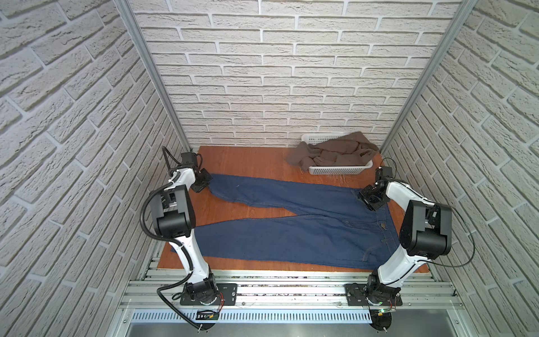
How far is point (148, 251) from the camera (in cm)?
89.4
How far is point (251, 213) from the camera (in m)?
0.968
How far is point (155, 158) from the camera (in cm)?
93.5
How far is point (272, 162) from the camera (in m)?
1.192
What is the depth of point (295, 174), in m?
1.132
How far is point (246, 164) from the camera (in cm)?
116.8
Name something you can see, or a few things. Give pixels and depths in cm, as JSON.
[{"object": "white plastic laundry basket", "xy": [311, 139], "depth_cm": 120.9}, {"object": "brown trousers", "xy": [324, 153], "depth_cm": 117.8}]
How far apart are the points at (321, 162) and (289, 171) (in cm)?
18.8
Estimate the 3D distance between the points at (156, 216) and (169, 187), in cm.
8.2
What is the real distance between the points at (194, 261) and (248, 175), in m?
0.584
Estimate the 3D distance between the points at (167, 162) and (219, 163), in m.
0.369
